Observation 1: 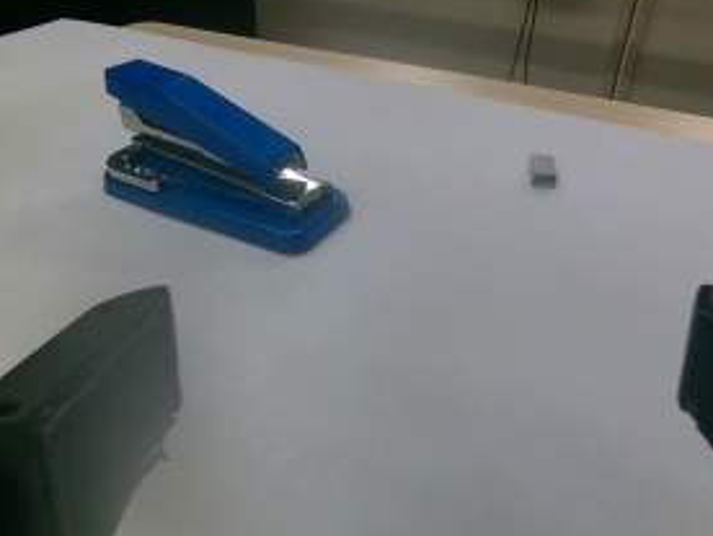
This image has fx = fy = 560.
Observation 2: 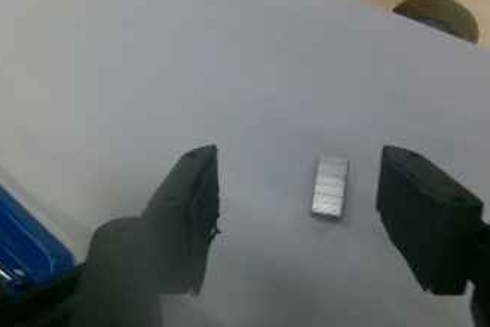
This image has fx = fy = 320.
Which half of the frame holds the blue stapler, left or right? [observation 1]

left

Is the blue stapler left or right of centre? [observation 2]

left

